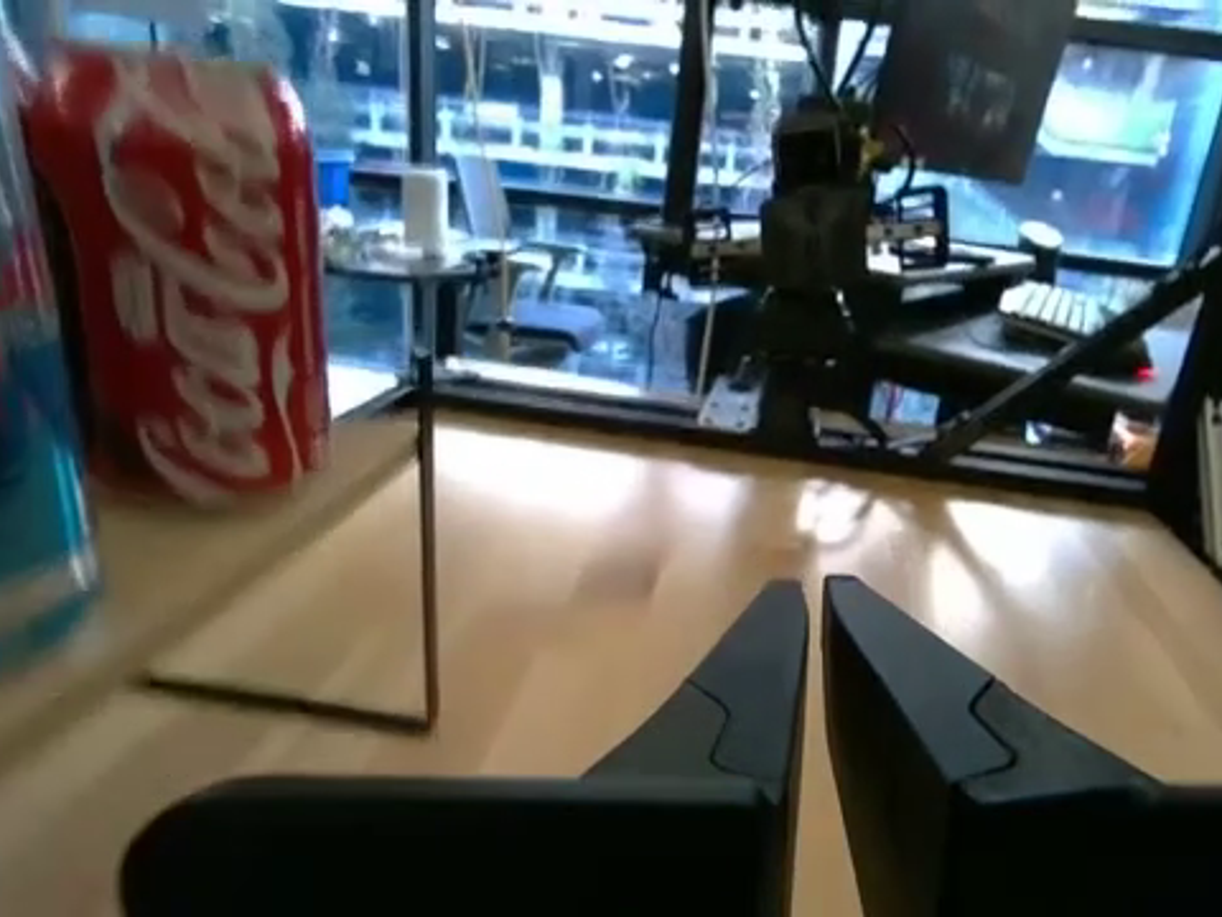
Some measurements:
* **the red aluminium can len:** 0.118 meters
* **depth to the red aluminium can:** 0.203 meters
